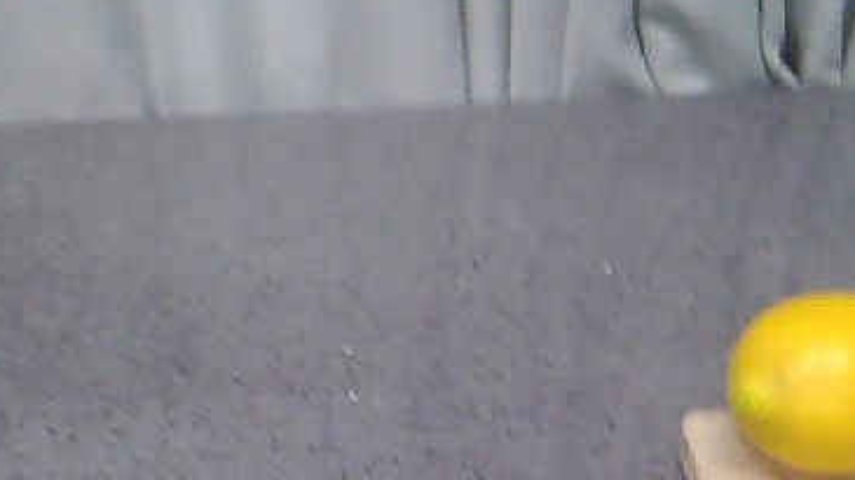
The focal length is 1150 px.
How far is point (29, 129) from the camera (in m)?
0.72
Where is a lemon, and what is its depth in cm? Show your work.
Position in the image: (844, 380)
Edges: (845, 293), (845, 474)
Size in pixels = 474 - 293 = 181 px
Physical size ≈ 6.2 cm
Depth = focal length * physical size / size in pixels = 1150 * 6.2 / 181 = 39.4 cm
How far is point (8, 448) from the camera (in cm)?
48.1
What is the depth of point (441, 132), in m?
0.70
